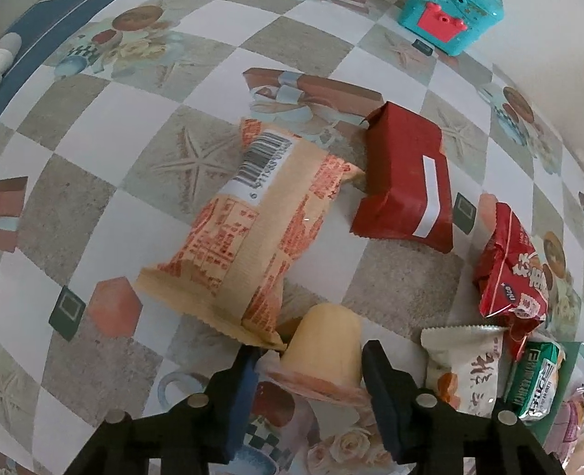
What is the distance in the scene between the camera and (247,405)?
0.267ft

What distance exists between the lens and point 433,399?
0.068 meters

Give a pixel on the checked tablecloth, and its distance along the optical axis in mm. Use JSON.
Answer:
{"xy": [79, 153], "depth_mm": 131}

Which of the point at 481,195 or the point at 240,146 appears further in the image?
the point at 481,195

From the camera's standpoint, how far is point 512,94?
0.222 m

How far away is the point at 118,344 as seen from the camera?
113mm

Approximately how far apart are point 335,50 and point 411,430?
0.230 meters

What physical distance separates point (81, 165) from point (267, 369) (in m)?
0.154

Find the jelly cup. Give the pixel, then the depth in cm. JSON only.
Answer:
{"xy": [323, 350], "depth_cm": 9.8}

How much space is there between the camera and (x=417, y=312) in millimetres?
142

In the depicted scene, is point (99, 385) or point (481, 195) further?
point (481, 195)

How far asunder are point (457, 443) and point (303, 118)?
0.552 feet

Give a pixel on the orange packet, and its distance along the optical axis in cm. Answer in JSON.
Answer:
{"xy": [250, 231], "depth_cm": 9.6}

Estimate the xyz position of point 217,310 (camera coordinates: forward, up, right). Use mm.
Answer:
(99, -26, -27)

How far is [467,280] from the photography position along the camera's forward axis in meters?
0.153

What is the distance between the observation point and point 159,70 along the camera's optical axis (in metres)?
0.152

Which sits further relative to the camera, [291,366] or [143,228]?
[143,228]

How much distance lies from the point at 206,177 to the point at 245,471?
0.155m

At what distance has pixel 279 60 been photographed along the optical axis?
16.8 centimetres

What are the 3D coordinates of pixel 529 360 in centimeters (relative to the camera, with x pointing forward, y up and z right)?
(13.1, -8.0, 16.6)
